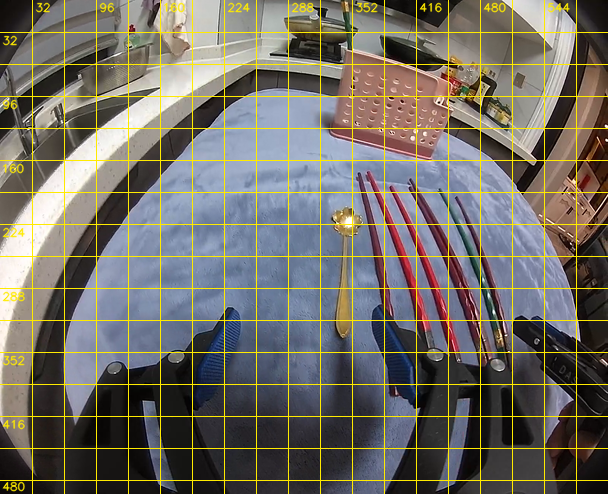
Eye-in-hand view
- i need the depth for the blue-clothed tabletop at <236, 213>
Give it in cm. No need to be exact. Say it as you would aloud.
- Twenty-one centimetres
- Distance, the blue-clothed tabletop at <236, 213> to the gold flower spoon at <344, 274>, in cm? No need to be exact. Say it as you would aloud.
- Eleven centimetres
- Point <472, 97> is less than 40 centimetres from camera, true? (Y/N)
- N
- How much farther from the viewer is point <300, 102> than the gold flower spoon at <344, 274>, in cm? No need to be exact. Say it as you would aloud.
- Twenty-five centimetres
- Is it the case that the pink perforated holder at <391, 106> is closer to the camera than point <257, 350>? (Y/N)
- N
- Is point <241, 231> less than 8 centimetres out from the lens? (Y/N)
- N
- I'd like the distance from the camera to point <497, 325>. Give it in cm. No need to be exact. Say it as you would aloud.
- Seventeen centimetres
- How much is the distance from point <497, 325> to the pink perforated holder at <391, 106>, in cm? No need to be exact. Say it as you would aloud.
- Thirty-two centimetres
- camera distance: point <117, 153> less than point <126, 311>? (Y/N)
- N
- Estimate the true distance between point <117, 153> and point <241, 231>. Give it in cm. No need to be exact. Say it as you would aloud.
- Nineteen centimetres
